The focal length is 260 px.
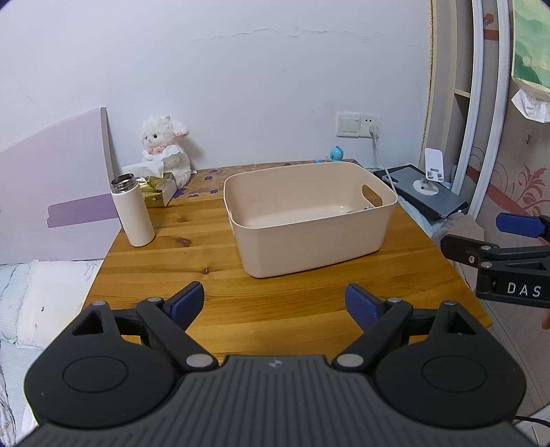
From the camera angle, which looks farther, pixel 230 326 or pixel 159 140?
pixel 159 140

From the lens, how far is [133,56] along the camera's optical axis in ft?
1.913

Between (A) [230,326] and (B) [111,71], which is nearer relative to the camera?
(A) [230,326]

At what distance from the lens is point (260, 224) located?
1.839 feet

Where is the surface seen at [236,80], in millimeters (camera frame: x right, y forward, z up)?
(-122, 698, 439)

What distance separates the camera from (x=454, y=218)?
66.8 cm

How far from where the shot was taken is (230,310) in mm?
380

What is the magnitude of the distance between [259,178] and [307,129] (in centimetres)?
39.8

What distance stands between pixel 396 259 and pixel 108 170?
864mm

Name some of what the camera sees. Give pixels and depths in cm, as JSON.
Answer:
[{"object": "wooden table", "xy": [172, 248], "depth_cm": 50.5}, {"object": "white bottle", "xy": [132, 210], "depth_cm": 46.0}, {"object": "tissue box", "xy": [158, 189], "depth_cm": 62.5}, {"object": "plush lamb", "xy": [168, 148], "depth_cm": 67.8}]

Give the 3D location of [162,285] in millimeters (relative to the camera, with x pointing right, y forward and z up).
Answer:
(-203, 420, -112)

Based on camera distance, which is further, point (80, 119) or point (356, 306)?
point (80, 119)

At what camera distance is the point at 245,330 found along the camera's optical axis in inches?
13.70

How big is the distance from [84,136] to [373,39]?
1017mm

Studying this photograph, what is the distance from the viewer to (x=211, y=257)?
48.3 centimetres

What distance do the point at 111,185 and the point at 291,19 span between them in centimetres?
68.7

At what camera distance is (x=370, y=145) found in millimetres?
883

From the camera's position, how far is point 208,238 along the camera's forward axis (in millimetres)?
533
